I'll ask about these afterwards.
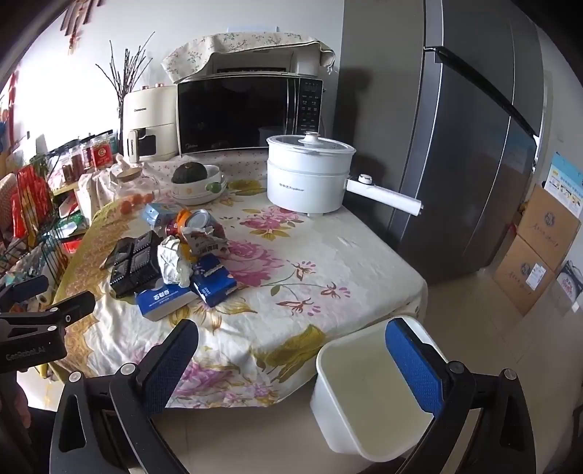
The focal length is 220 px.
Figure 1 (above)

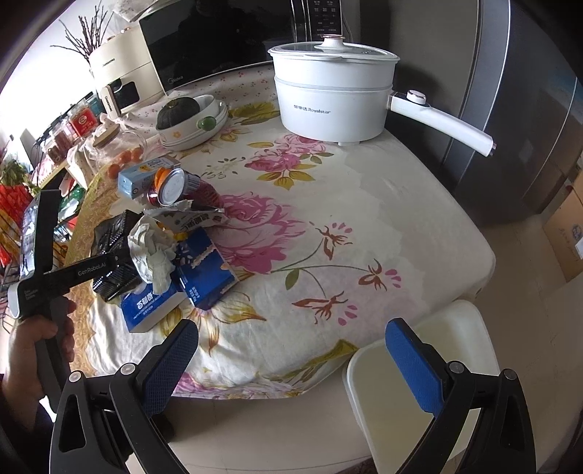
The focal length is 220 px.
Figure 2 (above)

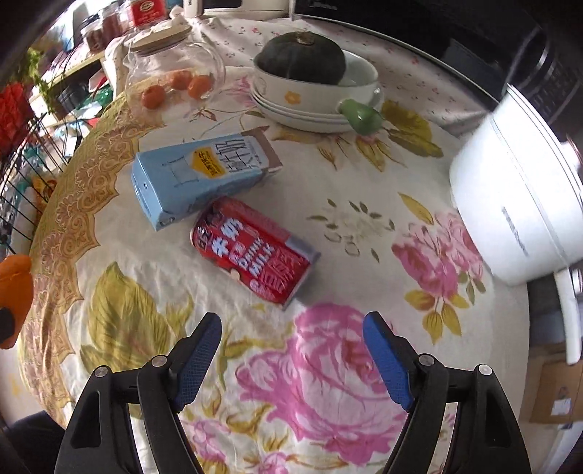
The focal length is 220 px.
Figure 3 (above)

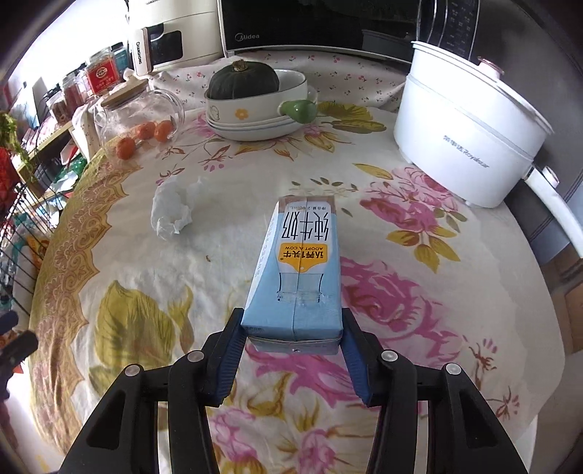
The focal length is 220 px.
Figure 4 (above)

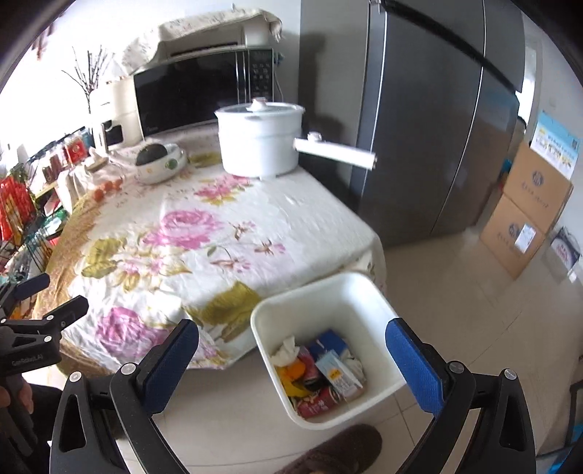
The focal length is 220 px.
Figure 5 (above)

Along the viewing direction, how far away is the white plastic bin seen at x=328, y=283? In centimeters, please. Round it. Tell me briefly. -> I'd estimate 39 cm.
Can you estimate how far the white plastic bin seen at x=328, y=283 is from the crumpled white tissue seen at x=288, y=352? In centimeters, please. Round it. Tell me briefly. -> 18 cm
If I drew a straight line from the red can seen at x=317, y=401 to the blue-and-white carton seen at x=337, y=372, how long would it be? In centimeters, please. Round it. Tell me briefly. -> Estimated: 8 cm.
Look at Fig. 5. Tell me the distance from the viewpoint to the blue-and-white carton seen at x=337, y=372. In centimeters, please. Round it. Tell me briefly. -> It's roughly 42 cm from the lens.
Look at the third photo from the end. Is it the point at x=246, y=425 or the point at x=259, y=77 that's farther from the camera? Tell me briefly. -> My answer is the point at x=259, y=77.
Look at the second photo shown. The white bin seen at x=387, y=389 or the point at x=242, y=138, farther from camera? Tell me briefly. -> The point at x=242, y=138, I'd say.
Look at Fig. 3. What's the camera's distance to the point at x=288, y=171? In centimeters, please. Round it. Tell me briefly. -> 22 cm, roughly.
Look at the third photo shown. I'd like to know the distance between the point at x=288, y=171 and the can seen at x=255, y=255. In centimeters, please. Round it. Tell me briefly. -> Just about 12 cm.
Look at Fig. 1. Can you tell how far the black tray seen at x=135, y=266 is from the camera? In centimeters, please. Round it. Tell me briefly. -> 31 cm, roughly.
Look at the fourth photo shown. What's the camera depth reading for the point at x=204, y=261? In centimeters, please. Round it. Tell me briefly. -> Looks like 19 cm.
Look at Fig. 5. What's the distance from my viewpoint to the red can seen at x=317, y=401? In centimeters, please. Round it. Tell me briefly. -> Somewhere near 38 cm.
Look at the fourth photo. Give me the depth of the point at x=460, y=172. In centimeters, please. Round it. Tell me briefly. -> 20 cm from the camera.
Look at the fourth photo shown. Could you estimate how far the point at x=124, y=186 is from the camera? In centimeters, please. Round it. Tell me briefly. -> Somewhere near 25 cm.
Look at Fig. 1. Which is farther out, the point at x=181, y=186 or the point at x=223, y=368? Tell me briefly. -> The point at x=181, y=186 lies farther out.
